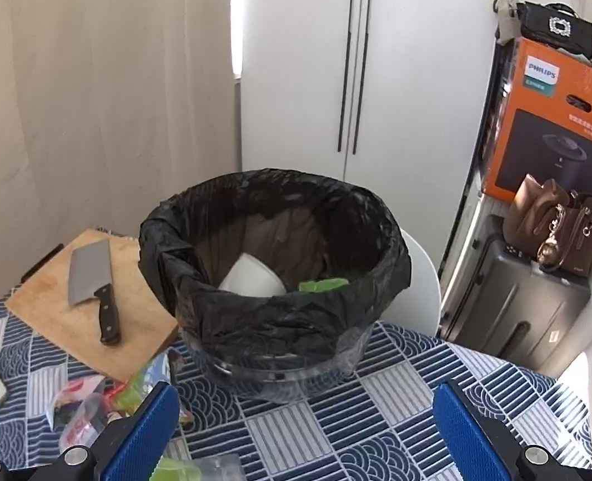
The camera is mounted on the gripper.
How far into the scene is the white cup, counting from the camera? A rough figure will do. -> 43 centimetres
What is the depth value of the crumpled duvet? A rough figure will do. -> No crumpled duvet in view
